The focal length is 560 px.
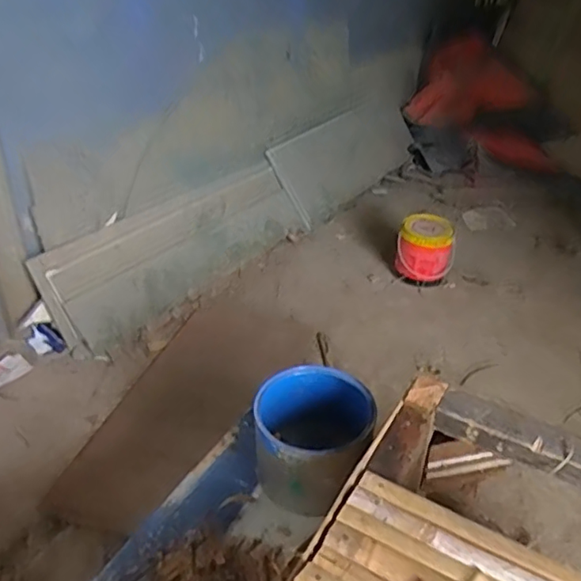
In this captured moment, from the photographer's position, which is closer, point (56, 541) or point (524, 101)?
point (56, 541)

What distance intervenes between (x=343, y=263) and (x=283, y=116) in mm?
542

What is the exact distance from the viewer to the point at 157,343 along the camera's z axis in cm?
132.5

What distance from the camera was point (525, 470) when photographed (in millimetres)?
1061

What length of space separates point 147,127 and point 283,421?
99.5 cm

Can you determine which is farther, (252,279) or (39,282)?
(252,279)

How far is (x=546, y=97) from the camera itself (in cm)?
254.9

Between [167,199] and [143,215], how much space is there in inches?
3.77

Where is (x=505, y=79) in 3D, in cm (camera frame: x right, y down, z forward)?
(94.8, -93.1, 248.2)

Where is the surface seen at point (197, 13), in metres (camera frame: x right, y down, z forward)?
(-0.237, -0.706, 1.431)

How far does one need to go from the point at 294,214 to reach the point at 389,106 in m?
0.761

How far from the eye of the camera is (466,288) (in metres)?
1.597

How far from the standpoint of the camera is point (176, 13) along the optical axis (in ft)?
4.591

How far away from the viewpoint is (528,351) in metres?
1.351

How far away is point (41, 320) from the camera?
127.9cm

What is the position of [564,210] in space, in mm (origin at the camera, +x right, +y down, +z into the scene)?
(964, -282, 1976)

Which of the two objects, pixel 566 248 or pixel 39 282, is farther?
pixel 566 248

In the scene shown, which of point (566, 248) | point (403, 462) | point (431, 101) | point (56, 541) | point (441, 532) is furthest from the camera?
point (431, 101)

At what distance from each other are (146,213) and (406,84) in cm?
141.2

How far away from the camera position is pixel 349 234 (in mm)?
1813

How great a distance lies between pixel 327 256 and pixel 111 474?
913 millimetres

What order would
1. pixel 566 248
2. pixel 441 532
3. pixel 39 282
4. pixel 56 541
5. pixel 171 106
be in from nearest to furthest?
pixel 441 532
pixel 56 541
pixel 39 282
pixel 171 106
pixel 566 248

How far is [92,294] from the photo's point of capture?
131.0cm
